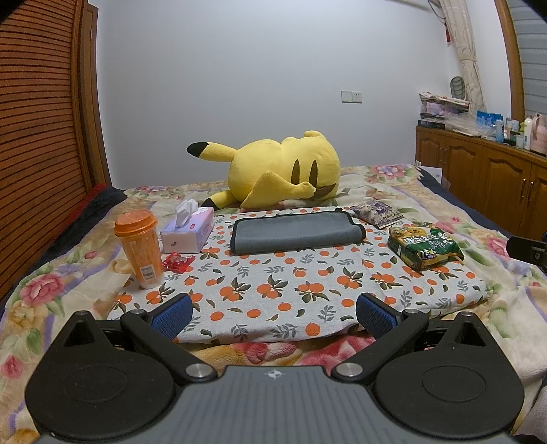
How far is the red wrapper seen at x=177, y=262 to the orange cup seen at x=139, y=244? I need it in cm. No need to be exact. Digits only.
12
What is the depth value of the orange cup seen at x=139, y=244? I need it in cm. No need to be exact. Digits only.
40
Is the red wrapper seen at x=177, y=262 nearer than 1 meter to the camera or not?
yes
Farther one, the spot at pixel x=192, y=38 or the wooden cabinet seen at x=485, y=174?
spot at pixel x=192, y=38
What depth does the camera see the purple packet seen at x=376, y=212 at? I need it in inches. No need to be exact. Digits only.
26
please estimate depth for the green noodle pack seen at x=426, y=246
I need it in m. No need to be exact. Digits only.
0.46
